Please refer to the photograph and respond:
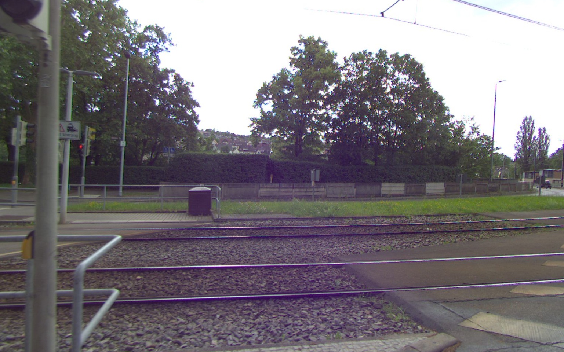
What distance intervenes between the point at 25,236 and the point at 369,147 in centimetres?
2155

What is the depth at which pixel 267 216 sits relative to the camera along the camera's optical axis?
37.0ft

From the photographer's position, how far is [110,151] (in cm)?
2924

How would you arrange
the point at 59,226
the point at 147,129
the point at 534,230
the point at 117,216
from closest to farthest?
the point at 59,226 < the point at 534,230 < the point at 117,216 < the point at 147,129

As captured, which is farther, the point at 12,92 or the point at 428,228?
the point at 12,92

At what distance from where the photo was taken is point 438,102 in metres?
26.8

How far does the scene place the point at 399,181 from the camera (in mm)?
25100

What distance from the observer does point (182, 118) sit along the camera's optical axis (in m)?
29.3

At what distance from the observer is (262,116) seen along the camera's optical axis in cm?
2579

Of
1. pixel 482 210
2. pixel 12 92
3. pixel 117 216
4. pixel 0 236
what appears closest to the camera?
pixel 0 236

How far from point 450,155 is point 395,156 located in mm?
6691

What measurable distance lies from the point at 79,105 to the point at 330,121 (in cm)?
2186

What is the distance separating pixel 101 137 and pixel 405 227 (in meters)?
20.3

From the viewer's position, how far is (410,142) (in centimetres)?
2849

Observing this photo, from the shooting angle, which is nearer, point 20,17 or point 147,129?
point 20,17

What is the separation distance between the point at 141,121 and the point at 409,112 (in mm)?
18172

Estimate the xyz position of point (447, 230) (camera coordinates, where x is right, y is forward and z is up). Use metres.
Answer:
(4.34, 9.50, -1.37)

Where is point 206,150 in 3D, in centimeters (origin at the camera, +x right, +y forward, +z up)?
(-519, 2488, 171)

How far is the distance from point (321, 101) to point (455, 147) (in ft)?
41.6

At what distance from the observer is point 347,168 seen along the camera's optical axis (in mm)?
26363

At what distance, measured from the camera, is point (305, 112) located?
26.6m

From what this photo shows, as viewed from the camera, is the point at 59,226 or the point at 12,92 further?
the point at 12,92

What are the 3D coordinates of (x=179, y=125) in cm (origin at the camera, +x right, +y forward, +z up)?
(-757, 2654, 359)
